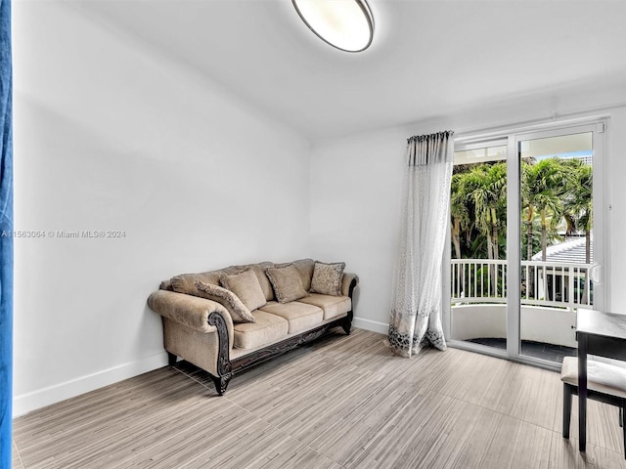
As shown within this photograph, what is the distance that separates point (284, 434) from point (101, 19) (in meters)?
3.46

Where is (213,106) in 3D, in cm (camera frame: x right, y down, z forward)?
(-108, -139, 345)

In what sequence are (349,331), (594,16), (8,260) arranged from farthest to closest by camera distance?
(349,331)
(594,16)
(8,260)

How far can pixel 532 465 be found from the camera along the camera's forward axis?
1777mm

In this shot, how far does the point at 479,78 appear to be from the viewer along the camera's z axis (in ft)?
8.99

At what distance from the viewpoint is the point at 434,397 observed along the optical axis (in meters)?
2.50

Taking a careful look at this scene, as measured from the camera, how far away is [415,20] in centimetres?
225

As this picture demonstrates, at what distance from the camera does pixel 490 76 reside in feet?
8.84

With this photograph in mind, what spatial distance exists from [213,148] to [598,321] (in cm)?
356

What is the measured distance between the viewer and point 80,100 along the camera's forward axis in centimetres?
255

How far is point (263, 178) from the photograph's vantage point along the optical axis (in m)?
4.07

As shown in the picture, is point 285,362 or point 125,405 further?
point 285,362

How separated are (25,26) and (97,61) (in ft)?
1.47

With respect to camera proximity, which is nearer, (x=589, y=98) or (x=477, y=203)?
(x=589, y=98)

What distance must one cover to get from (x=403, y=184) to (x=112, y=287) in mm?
3086

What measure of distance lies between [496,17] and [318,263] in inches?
119

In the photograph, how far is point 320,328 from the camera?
3.52 meters

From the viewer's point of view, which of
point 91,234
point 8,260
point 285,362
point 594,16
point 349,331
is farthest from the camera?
point 349,331

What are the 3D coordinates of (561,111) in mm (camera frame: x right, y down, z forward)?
(2206, -1088, 2809)

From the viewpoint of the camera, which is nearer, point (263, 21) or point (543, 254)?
point (263, 21)

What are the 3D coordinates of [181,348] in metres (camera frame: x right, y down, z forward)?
(-1.17, 1.01, 2.82)

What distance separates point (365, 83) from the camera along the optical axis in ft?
10.2

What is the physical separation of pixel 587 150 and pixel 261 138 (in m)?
3.34
